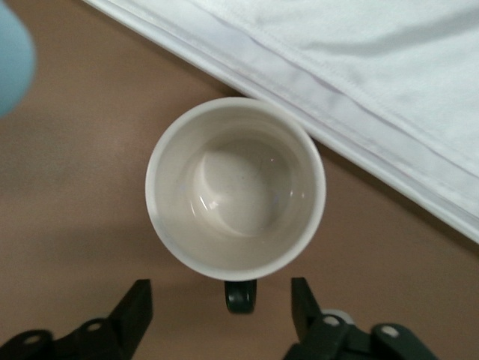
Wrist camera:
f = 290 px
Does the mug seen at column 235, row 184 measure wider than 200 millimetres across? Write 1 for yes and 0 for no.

0

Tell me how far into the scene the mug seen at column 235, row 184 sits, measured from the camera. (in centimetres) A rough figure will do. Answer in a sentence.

The mug seen at column 235, row 184 is at a depth of 22 centimetres.

